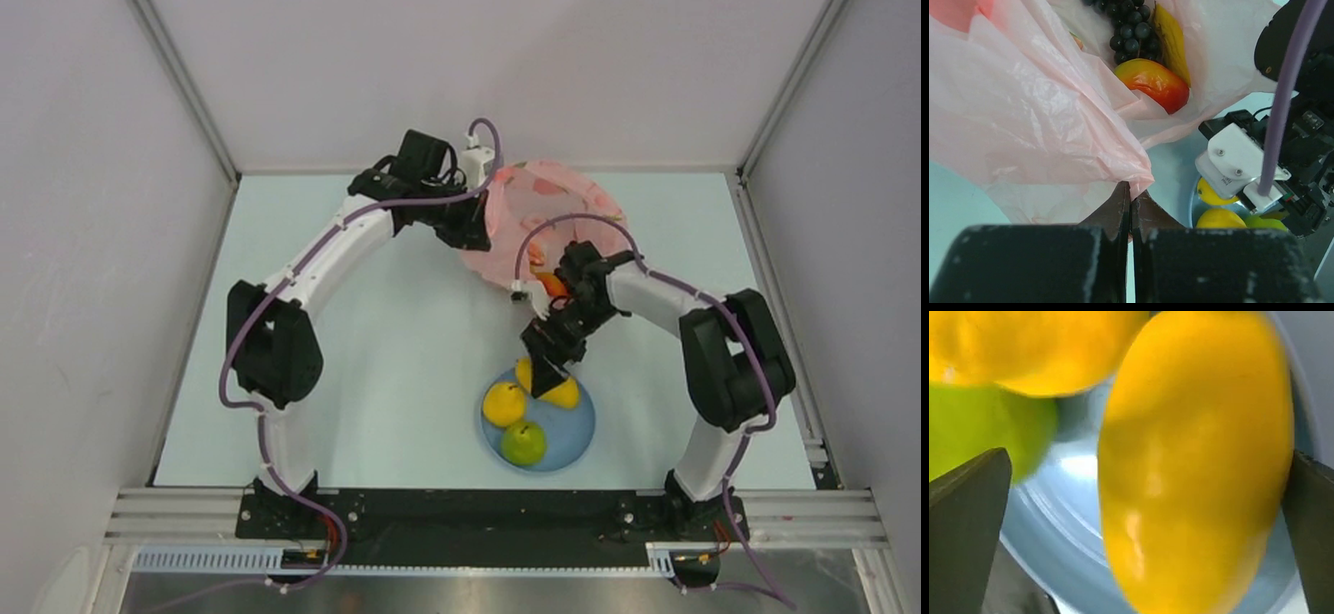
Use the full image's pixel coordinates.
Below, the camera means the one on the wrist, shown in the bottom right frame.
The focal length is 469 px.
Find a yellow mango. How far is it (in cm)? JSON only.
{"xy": [1196, 463], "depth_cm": 12.4}
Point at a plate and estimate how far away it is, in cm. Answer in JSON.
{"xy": [1058, 558], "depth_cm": 25.2}
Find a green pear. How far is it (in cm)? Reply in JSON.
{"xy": [938, 433], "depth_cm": 18.0}
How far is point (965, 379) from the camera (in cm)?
13.4
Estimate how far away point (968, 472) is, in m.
0.120
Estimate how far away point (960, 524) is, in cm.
11.2
